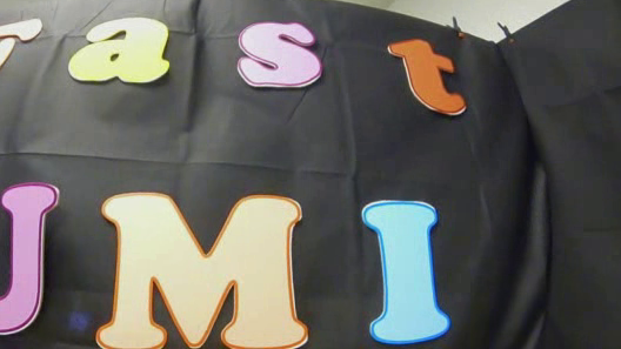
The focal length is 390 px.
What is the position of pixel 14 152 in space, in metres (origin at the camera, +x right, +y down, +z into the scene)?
(-0.565, -0.085, 0.576)

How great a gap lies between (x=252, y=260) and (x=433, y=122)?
592mm

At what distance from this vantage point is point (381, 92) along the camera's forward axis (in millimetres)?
909

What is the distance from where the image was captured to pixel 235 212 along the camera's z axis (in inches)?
26.28

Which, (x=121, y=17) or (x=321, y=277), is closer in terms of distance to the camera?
(x=321, y=277)

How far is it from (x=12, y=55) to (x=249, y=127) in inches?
25.35

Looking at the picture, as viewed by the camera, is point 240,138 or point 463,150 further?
point 463,150

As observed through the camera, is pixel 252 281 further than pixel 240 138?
No

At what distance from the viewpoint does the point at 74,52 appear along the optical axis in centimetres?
74.2

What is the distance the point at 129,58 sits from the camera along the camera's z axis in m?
0.769

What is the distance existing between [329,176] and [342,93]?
25.0cm

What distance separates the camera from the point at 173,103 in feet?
2.424

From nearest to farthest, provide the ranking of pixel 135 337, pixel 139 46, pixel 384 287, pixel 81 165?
pixel 135 337 → pixel 81 165 → pixel 384 287 → pixel 139 46

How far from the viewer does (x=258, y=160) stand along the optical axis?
0.732m

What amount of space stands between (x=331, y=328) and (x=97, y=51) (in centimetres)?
86.4

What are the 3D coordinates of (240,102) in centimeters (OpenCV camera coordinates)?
(-14.1, -17.8, 79.1)

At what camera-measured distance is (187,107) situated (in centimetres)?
74.4

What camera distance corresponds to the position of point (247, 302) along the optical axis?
1.987ft

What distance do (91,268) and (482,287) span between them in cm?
80.0

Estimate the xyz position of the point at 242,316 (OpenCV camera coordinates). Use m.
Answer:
(-0.110, 0.275, 0.593)

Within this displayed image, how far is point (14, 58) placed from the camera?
2.247ft

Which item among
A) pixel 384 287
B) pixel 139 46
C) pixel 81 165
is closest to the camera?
pixel 81 165

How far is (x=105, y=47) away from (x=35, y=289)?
65.1cm
